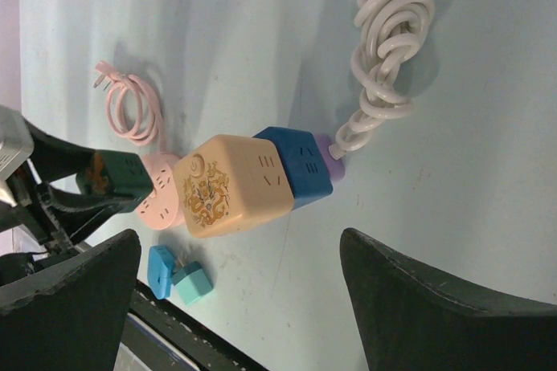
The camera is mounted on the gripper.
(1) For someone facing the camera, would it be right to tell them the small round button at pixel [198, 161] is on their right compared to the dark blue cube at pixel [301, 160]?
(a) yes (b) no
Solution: (a)
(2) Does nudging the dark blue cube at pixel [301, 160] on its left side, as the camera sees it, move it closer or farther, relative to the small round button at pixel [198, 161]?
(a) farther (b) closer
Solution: (a)
